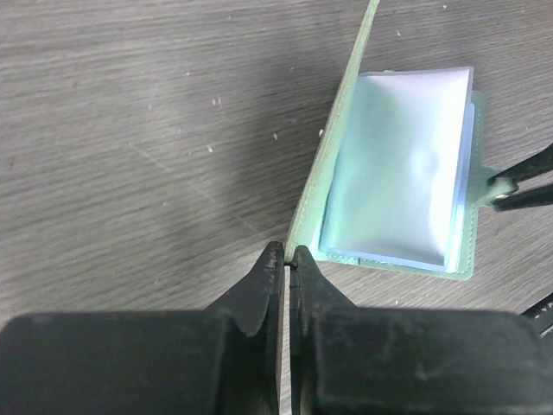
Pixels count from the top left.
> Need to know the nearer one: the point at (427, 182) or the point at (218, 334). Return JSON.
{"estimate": "point at (218, 334)"}
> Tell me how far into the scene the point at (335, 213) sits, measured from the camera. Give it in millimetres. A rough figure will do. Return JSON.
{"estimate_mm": 178}
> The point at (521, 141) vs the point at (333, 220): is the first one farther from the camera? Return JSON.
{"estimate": true}
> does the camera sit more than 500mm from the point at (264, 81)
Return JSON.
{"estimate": false}
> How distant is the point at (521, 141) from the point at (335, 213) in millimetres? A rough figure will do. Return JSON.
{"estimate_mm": 184}
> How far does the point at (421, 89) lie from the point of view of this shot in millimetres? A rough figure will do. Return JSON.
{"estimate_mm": 170}
